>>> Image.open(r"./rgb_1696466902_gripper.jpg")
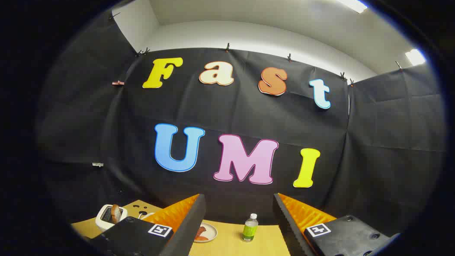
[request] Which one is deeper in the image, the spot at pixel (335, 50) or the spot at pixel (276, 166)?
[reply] spot at pixel (335, 50)
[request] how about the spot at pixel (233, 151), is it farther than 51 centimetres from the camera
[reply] yes
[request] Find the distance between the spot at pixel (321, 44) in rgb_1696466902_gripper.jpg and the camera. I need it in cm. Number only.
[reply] 109.7
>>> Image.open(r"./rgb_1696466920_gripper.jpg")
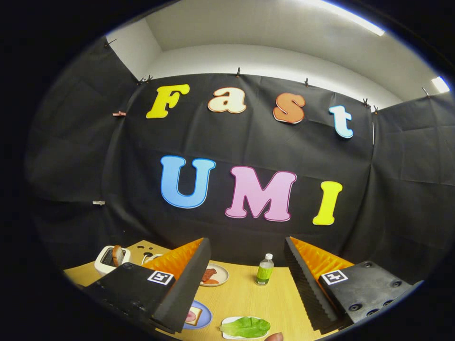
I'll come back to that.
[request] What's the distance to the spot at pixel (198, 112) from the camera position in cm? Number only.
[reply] 92.6
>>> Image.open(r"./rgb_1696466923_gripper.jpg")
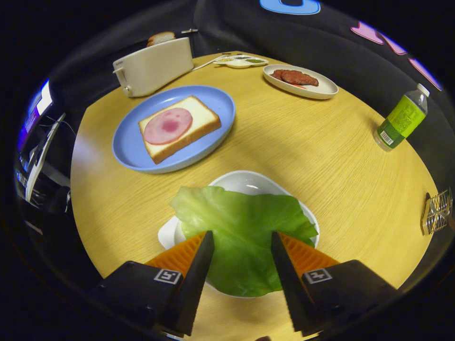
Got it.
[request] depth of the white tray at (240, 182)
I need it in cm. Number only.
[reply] 17.7
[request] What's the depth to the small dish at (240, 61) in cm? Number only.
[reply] 39.7
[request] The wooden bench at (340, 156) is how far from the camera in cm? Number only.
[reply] 19.8
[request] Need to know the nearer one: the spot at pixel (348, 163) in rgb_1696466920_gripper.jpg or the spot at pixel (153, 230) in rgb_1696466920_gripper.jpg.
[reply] spot at pixel (348, 163) in rgb_1696466920_gripper.jpg
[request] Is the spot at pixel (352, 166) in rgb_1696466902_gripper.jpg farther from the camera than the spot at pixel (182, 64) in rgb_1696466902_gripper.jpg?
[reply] no
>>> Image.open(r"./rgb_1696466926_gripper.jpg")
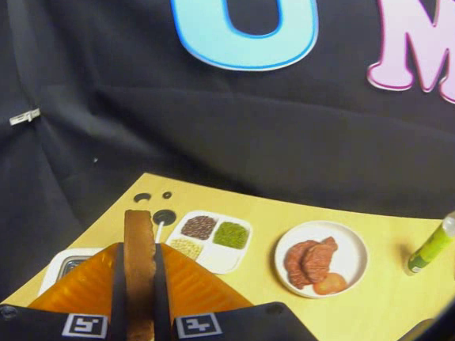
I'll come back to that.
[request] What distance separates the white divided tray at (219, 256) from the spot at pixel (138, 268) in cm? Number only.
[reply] 38.9
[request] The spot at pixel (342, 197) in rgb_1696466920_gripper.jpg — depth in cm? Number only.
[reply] 71.9
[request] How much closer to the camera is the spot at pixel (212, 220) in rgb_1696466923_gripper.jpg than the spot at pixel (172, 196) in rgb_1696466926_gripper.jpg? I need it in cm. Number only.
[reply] 48.1
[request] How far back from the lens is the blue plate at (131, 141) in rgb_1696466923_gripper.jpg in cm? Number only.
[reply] 22.3
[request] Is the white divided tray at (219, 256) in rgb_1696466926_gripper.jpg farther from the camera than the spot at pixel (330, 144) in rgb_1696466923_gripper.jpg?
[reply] yes
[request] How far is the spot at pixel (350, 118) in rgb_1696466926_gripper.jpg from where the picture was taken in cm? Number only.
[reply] 49.7
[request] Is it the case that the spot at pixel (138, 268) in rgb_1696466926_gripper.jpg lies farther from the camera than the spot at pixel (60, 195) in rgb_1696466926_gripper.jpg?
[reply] no
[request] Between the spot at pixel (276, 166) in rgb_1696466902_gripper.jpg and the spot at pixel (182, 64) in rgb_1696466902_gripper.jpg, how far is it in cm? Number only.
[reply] 109.0
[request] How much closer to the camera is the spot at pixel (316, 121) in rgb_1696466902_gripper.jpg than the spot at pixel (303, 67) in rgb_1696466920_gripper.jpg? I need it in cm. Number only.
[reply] 17.1
